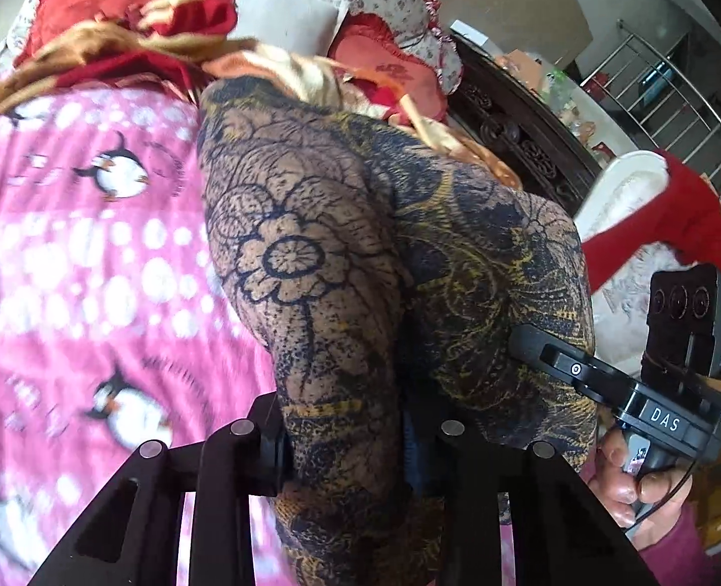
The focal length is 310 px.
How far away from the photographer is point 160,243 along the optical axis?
0.435 ft

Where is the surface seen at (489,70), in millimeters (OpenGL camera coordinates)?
(526, 882, -910)

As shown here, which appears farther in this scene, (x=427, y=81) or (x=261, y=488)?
(x=427, y=81)

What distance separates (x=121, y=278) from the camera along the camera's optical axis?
0.393 feet

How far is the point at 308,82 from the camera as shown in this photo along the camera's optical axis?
0.218 metres

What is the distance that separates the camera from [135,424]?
112 millimetres

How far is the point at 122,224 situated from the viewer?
12.0 centimetres

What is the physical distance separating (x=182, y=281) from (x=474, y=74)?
133.9 cm

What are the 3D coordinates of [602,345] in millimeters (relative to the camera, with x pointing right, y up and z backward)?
(542, -114, -524)

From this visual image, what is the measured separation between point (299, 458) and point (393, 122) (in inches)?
15.53

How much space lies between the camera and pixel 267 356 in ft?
0.543

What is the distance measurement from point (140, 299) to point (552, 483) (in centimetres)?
17.7

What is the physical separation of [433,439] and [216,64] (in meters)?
0.295

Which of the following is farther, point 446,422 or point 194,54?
point 194,54

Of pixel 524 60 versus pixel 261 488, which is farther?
pixel 524 60

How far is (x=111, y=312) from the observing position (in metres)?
0.116

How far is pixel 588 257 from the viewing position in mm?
521
